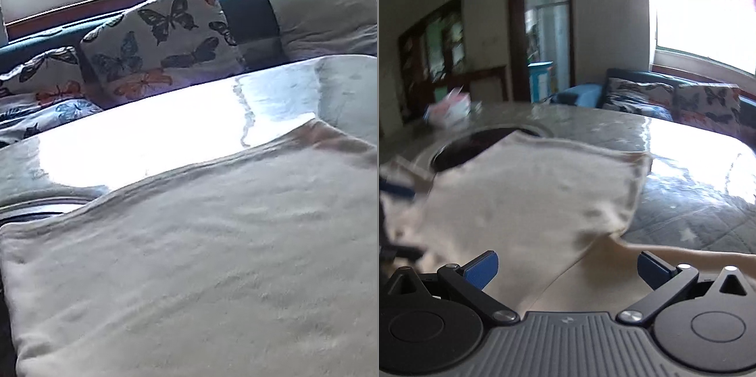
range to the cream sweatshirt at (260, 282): 25.0cm.
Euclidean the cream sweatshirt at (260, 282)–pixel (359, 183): 12.6cm.
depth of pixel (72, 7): 232.4cm.
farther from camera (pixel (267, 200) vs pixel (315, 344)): Pixel (267, 200).
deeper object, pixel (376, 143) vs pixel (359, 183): Pixel (376, 143).
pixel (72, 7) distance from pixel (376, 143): 223.1cm.
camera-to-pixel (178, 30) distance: 201.7cm.
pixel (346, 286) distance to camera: 23.5cm.
